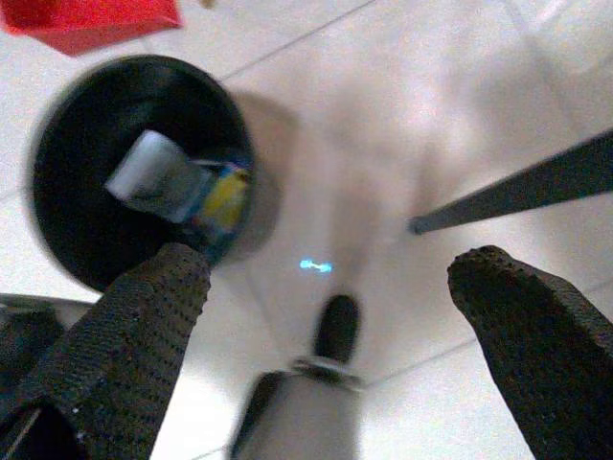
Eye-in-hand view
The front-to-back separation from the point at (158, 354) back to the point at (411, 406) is 52.0 cm.
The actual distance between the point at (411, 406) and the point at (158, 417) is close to 60.4 cm.
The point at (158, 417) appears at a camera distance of 7.5 cm.
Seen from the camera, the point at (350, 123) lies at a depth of 60.7 cm.
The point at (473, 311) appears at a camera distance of 9.4 cm.
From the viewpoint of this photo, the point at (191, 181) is 58.6 cm away.
